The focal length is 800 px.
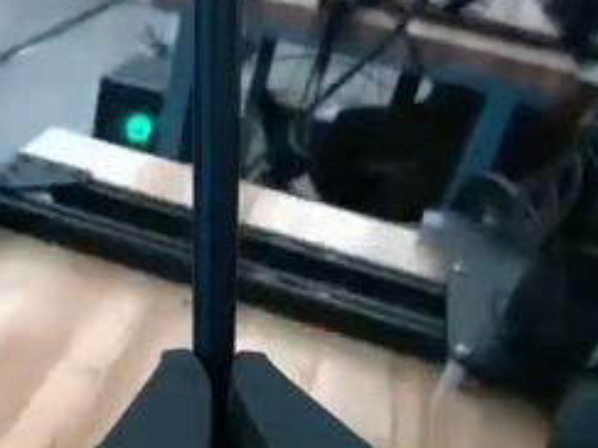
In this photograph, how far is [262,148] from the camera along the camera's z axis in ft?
6.80

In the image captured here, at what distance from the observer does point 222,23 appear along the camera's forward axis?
0.10 metres

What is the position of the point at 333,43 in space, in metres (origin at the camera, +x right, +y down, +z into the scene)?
(0.053, -0.315, 1.443)

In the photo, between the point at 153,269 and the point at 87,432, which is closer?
the point at 87,432

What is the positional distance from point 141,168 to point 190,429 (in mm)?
551

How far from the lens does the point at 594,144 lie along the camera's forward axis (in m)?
0.46

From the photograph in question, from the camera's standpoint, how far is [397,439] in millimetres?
433

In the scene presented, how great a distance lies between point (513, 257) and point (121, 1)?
383.9cm

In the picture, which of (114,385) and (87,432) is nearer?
(87,432)

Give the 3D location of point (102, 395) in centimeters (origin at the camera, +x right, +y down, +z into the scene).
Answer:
(-10.0, 8.7, 39.4)

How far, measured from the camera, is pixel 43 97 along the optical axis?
283.5cm

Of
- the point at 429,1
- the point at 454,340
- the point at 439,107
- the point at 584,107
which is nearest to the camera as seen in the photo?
the point at 454,340

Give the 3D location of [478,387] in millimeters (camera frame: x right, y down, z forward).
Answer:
(104, 98, 496)

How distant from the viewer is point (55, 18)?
3.73 metres

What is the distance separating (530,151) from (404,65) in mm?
265

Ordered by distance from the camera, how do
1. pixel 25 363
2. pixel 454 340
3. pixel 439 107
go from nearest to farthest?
pixel 25 363 → pixel 454 340 → pixel 439 107

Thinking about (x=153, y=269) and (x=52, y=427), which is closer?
(x=52, y=427)

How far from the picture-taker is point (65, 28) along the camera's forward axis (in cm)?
362.7

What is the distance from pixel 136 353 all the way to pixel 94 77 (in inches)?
113.18

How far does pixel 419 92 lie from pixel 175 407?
178.4 cm

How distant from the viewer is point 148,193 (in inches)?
22.61

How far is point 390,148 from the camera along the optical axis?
187.0 centimetres

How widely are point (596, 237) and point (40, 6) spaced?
3.83 metres
